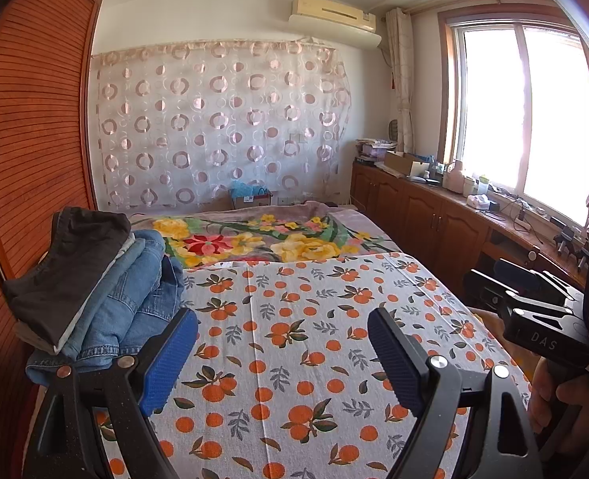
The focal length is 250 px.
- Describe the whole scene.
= A bed in a bright room is covered with a white sheet printed with oranges and leaves, with a colorful flowered blanket at the far end and a pile of folded clothes on the left. A wooden cabinet with assorted items on top runs along the right wall under a window, and a curtain with a circle pattern hangs at the back. Black gripper arms reach in from the bottom of the view, and another black device is held by a hand on the right.
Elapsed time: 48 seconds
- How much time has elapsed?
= 48 seconds have elapsed.
- Does the camera see the floral blanket @ (x=264, y=240) from a shorter distance than the orange-print sheet @ (x=295, y=363)?
= No
- The point at (x=298, y=436) or the point at (x=242, y=86), which one's closer?
= point at (x=298, y=436)
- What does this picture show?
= It shows a bedroom with a fruit-patterned sheet spread over a bed, folded clothes on the left, and black gripper arms in the foreground.
